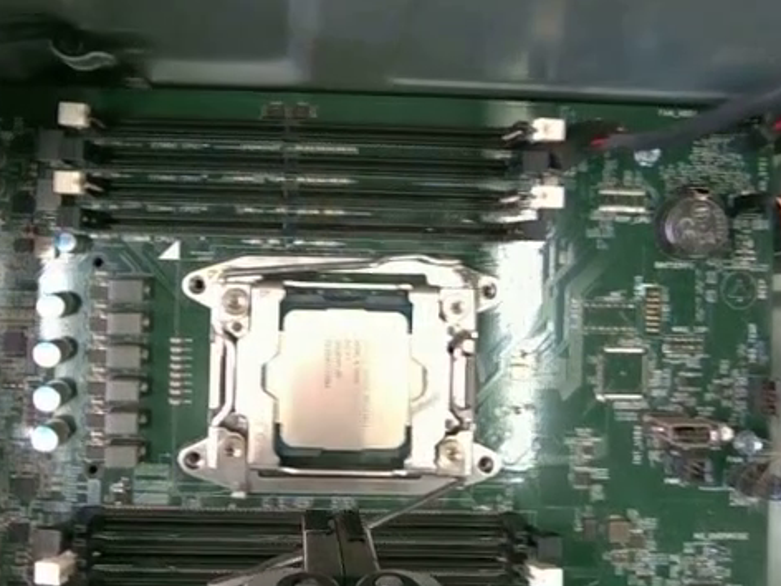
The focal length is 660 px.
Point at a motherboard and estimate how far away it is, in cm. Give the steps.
Pixel: (119, 328)
Edges: (278, 93), (278, 553)
Apparent size = 553 − 93 = 460 px
Physical size ≈ 14.5 cm
Distance from the camera = focal length × physical size ÷ apparent size = 660 × 14.5 ÷ 460 = 20.8 cm
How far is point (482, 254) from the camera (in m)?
0.212
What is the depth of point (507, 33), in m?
0.164
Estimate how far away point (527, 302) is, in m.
0.213
